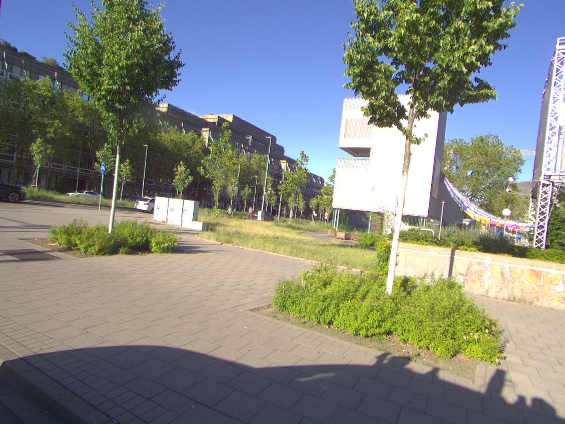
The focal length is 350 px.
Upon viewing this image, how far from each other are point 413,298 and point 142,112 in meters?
7.68

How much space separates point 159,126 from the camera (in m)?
9.58

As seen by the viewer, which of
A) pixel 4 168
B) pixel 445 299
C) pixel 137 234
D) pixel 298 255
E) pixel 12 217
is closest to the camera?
pixel 445 299

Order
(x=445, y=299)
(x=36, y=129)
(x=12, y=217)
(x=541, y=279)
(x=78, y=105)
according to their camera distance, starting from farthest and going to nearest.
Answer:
1. (x=78, y=105)
2. (x=36, y=129)
3. (x=12, y=217)
4. (x=541, y=279)
5. (x=445, y=299)

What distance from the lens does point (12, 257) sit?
673 cm

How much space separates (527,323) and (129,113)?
32.1ft

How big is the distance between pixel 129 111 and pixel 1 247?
408 centimetres

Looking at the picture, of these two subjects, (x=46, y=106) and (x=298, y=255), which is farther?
(x=46, y=106)

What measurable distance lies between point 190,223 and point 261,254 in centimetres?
979

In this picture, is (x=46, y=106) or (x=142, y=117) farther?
(x=46, y=106)

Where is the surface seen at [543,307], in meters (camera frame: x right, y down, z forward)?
(5.48, 1.94, 6.98)

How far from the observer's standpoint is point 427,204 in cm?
3080

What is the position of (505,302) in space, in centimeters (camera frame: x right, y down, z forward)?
(482, 188, 723)

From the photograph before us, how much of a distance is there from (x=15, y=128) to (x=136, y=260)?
61.4 metres

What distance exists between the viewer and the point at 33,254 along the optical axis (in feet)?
23.6

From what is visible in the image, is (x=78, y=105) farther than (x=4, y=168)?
No

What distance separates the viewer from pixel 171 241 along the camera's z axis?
8.80 metres

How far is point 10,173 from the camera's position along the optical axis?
61.7 meters

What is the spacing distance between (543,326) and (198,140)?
263ft

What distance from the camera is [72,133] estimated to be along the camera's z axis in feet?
170

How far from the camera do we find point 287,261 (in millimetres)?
9540

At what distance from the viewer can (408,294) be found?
5.86 meters

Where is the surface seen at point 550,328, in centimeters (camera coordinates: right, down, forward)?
(441, 184, 547)
